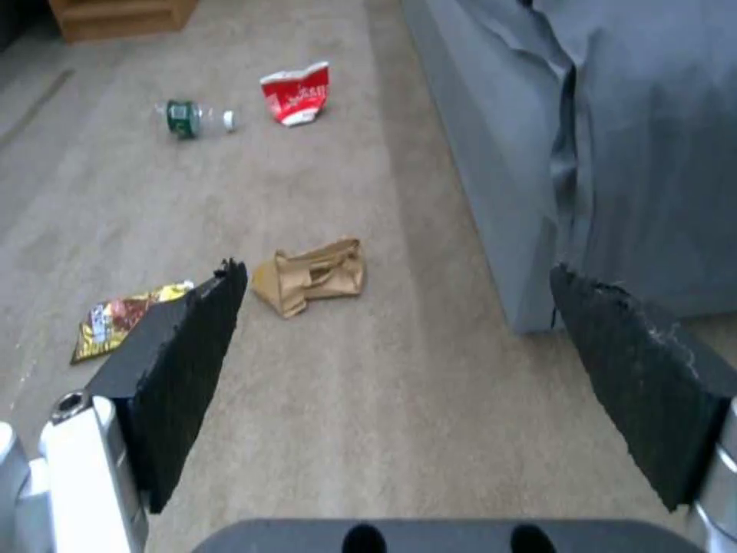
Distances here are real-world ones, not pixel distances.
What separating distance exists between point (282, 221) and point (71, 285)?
0.37m

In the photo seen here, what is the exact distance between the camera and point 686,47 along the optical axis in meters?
0.28

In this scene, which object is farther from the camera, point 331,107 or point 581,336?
point 331,107

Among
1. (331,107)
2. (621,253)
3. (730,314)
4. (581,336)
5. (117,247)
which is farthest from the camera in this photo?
(331,107)

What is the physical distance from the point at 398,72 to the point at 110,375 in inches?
42.32

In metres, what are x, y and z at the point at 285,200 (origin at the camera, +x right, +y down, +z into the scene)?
(-0.166, -0.116, 0.745)

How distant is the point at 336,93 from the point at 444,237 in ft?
1.68

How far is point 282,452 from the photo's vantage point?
0.46 m

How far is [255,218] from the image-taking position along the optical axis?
0.72 meters

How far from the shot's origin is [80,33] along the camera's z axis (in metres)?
1.32

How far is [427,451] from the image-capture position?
1.476ft

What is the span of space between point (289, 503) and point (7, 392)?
1.450ft

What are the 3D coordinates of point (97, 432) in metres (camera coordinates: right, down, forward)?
(-0.045, 0.019, 0.061)

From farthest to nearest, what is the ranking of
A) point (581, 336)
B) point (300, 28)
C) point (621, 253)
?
point (300, 28) > point (621, 253) > point (581, 336)

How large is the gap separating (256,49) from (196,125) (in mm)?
425

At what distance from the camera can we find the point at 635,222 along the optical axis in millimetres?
336

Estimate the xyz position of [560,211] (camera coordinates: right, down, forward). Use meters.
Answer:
(0.180, -0.047, 0.350)

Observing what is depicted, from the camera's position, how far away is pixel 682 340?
0.08 metres

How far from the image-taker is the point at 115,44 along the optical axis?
1.30 meters

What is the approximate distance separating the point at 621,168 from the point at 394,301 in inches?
13.30

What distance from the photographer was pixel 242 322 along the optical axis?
1.903 ft

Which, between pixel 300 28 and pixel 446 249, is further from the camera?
pixel 300 28

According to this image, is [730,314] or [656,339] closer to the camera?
[656,339]
